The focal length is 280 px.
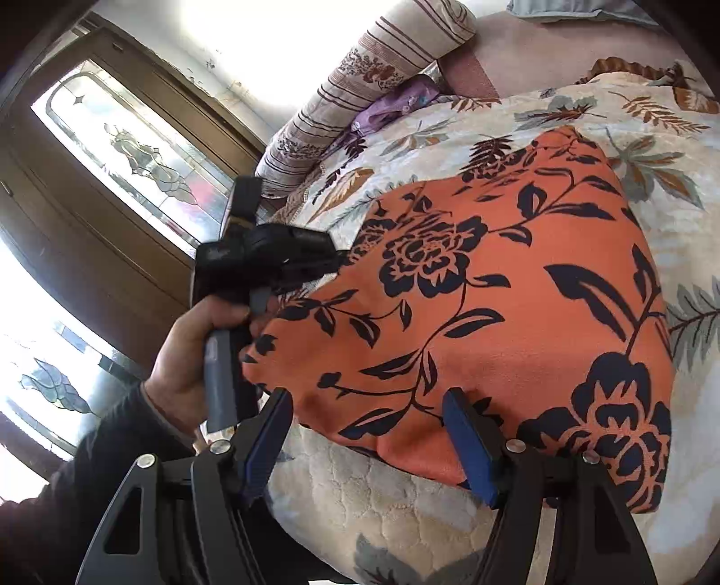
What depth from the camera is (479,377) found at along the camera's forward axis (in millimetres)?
107

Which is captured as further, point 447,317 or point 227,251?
point 227,251

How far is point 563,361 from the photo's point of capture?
82mm

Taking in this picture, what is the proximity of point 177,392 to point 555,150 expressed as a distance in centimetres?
34.1

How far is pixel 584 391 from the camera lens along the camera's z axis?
0.072 metres

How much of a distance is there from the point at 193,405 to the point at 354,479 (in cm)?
13.1

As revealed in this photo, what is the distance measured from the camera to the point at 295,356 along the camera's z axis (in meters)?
0.154

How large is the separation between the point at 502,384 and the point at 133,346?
985mm

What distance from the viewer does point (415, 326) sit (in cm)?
14.9

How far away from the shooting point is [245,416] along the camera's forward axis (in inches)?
6.51

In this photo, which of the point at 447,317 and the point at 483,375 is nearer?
the point at 483,375

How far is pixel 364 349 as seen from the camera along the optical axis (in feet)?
0.518

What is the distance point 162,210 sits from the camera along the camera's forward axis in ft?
2.389

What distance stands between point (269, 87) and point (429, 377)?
124.2cm

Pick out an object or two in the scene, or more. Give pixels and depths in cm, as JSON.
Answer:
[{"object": "orange floral garment", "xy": [517, 288], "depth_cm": 11.3}]

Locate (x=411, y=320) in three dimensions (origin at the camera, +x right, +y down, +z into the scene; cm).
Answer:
(2.6, 0.2, 15.4)

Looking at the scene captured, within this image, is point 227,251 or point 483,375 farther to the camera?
point 227,251

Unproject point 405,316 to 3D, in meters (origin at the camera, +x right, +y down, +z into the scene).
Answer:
(0.024, 0.000, 0.159)
